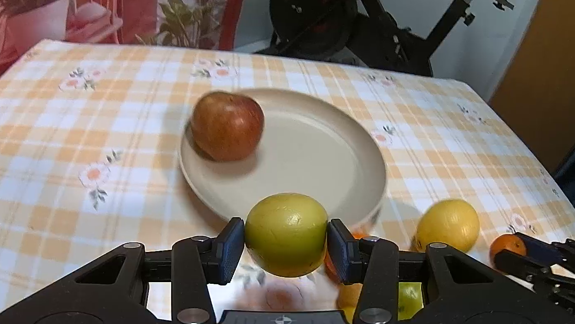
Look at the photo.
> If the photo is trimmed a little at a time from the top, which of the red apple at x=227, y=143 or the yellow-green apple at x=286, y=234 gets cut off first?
The red apple
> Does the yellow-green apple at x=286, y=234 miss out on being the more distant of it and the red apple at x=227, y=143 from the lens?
Yes
